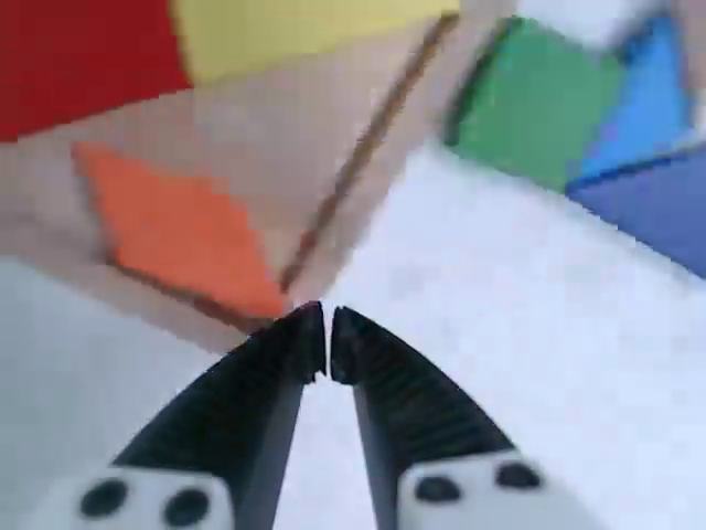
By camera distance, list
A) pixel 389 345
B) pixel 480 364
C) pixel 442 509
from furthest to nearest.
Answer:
pixel 480 364 → pixel 389 345 → pixel 442 509

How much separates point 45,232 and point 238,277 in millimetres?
59

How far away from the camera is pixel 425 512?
0.235 ft

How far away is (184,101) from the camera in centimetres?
14.4

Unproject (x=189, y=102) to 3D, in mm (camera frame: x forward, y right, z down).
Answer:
(145, -45, -45)

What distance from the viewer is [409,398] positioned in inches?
3.90

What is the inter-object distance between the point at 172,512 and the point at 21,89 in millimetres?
125

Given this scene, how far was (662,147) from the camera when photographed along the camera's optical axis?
0.15m

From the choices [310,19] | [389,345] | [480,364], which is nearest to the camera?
[389,345]

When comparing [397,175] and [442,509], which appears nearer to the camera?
[442,509]

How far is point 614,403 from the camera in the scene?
171 mm

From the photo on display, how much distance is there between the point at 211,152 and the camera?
149 mm

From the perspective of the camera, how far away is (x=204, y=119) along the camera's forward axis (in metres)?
0.15

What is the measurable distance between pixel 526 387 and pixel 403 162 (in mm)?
86

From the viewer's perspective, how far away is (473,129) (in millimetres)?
147

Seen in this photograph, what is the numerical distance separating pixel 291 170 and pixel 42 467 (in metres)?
0.13

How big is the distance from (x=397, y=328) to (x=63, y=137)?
117 millimetres

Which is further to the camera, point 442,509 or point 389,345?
point 389,345

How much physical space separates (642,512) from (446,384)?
5.24 inches

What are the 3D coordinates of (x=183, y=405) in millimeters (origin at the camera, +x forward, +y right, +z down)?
(95, -31, 28)

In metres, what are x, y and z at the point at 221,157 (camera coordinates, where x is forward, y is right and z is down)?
(0.149, -0.037, -0.030)

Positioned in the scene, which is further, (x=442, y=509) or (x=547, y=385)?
(x=547, y=385)

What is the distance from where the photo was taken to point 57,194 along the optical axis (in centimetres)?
15.0
